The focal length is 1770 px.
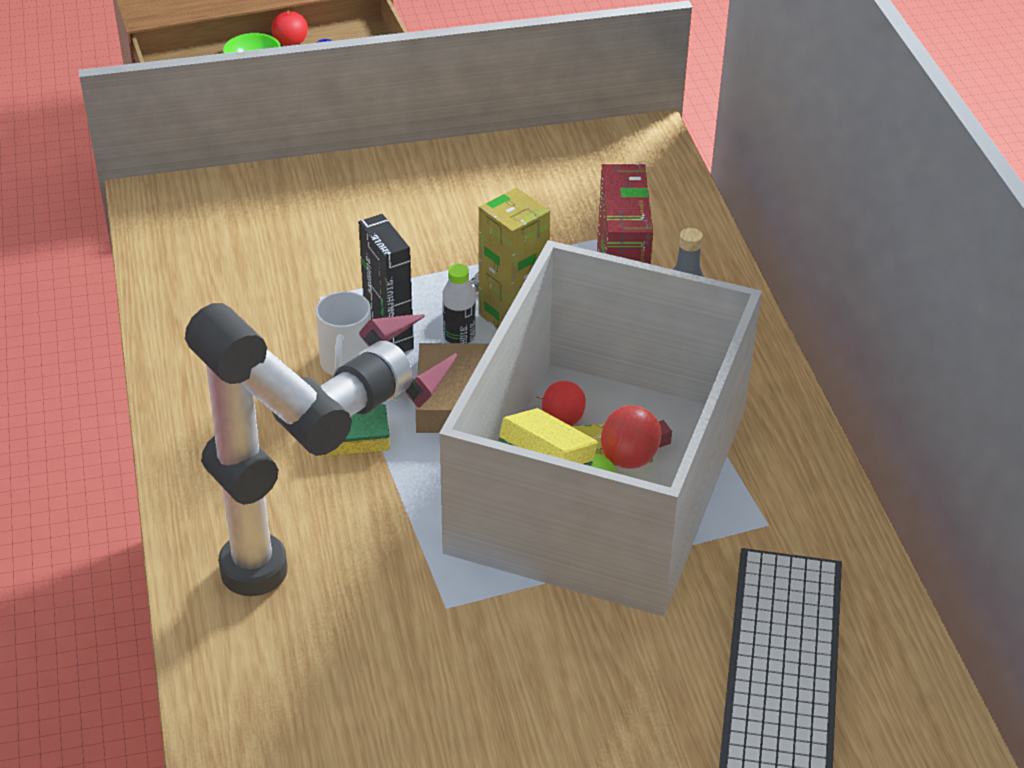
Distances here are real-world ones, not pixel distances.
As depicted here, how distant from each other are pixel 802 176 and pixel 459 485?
0.855m

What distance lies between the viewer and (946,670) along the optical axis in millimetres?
2162

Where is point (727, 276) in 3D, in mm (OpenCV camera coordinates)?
(330, -165, 2708)

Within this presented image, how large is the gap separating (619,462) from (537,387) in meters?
0.313

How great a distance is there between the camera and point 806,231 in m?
2.731

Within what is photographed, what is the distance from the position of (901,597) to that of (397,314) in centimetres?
80.3

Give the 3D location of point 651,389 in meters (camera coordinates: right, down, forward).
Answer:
(0.199, 0.008, 2.515)

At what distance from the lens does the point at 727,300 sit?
2.359 metres

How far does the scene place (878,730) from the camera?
209.6 centimetres

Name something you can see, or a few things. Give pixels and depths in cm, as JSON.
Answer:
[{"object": "box", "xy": [386, 274], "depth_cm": 245.8}, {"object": "keyboard", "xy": [782, 663], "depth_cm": 214.6}]

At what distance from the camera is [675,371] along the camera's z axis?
2476 mm

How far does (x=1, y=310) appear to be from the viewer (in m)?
3.961

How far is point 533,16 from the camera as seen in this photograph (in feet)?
16.035

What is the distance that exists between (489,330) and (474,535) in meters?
0.456

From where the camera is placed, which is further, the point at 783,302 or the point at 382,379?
the point at 783,302

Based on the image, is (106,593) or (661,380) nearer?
(661,380)

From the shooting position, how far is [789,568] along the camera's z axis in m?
2.261
